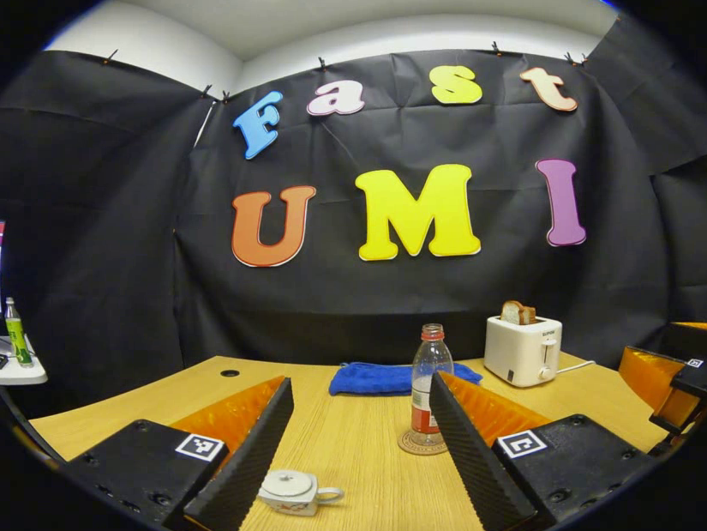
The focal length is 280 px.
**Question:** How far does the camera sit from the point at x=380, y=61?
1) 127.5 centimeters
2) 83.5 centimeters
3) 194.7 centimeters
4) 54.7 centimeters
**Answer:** 2

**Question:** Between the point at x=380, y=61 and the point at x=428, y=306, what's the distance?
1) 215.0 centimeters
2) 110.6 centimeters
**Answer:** 2

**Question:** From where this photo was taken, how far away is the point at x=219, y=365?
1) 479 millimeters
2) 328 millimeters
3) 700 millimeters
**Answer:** 3

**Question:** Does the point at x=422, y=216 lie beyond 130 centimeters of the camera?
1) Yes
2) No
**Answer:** 2

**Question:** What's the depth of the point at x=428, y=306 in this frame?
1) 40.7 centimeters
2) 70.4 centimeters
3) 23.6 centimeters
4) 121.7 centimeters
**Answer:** 2

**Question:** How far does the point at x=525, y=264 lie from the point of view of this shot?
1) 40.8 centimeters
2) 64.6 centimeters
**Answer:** 2

